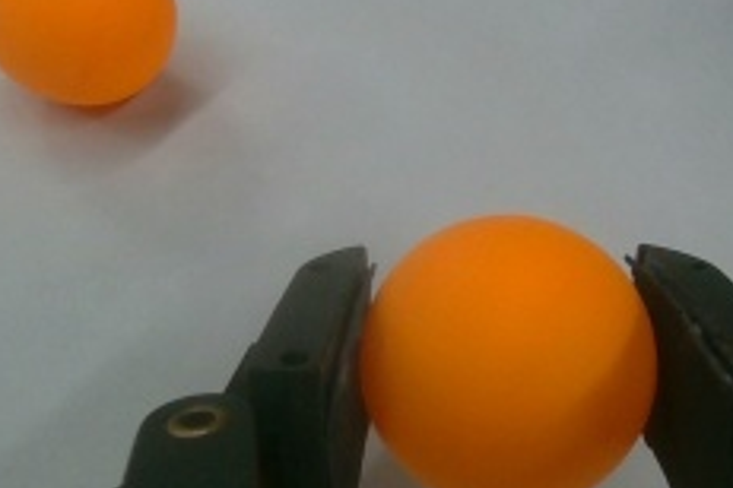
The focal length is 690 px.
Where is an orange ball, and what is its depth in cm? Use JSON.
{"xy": [506, 346], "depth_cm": 7.0}
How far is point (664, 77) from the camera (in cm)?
21.1
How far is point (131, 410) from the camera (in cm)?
12.4
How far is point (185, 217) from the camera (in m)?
0.15
